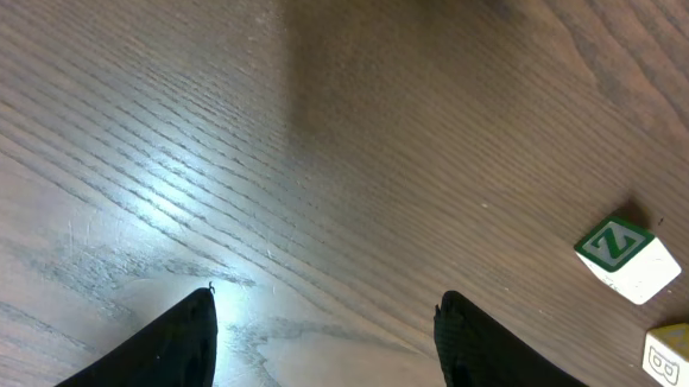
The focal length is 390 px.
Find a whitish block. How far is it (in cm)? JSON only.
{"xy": [621, 251], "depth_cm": 20.6}
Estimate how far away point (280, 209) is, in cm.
19.8
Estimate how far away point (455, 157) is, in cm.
20.2
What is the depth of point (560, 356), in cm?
25.0
